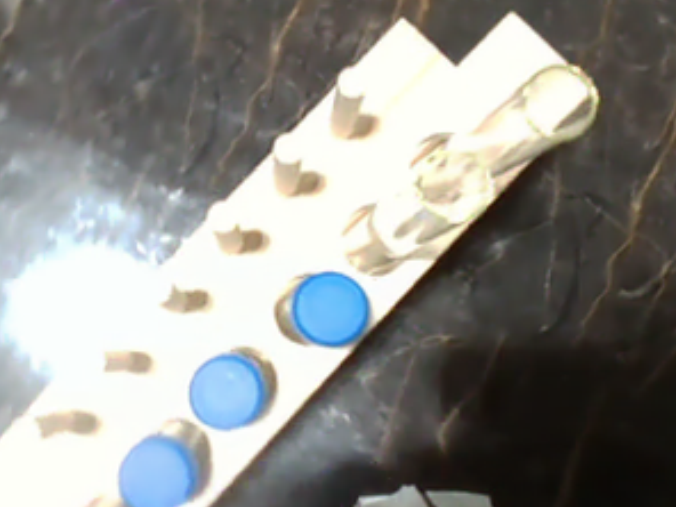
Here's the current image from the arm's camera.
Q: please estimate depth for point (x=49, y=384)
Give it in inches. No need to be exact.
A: 15 inches
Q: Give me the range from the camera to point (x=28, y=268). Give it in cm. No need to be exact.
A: 38 centimeters
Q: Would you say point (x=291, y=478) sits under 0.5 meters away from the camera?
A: yes
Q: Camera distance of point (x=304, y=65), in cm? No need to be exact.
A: 39 centimeters
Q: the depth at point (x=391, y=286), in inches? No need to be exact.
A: 12 inches
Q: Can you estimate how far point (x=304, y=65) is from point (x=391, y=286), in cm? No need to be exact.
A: 12 centimeters
